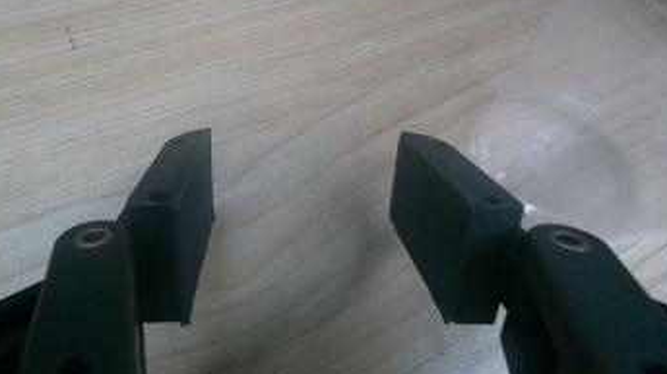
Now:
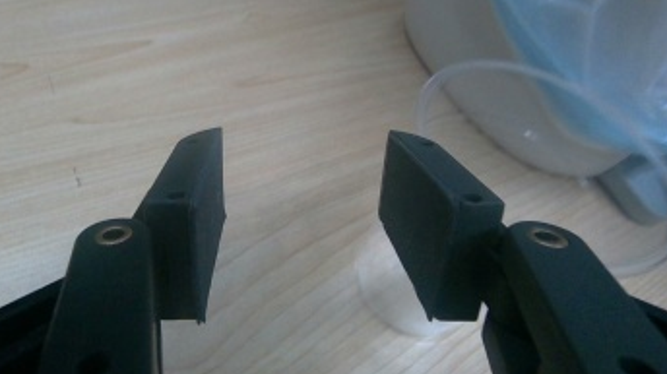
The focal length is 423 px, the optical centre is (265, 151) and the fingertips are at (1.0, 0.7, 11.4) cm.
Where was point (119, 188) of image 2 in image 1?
[126, 52]
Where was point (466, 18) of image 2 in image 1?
out of view
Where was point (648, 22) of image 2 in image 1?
out of view
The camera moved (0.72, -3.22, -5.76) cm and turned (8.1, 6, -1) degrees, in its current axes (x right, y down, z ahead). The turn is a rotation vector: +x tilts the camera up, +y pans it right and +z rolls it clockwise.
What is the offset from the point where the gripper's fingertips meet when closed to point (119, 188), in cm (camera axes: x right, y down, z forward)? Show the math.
Match in image 1: (126, 52)
Lens distortion: small
With the camera's turn undone = (126, 52) rotated by (-8.1, -6, 1) degrees = (80, 108)
Disparity in y = 108 - 188 = -80 px
Pixels from centre = 108 - 151 = -43 px
Depth = (focal length * move down - pixels from centre * move ahead) / disparity = (423 * (-3.22) - (-43) * (-5.76)) / (-80) = (-1362.06 - 247.68) / (-80) = -1609.74 / (-80) = 20.1 cm
Right of the camera = (x - centre x) * depth / focal length = (119 - 265) * 20.1 / 423 = -6.9 cm
Down from the camera = (y - centre y) * depth / focal length = (188 - 151) * 20.1 / 423 = 1.8 cm
From the fingertips = (right, down, depth) - fingertips = (-6.9, 1.8, 20.1) - (1.0, 0.7, 11.4) = (-7.9, 1.1, 8.7) cm
Is that point where the fingertips would close? no
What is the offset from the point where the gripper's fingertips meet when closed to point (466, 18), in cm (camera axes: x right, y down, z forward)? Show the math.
Match in image 1: out of view, so can't triangulate
Depth ~ 23.0 cm
Right of the camera = (x - centre x) * depth / focal length = (466 - 265) * 23.0 / 423 = 10.9 cm
Down from the camera = (y - centre y) * depth / focal length = (18 - 151) * 23.0 / 423 = -7.2 cm
From the fingertips = (right, down, depth) - fingertips = (10.9, -7.2, 23.0) - (1.0, 0.7, 11.4) = (9.9, -7.9, 11.6) cm
Is that point where the fingertips would close? no
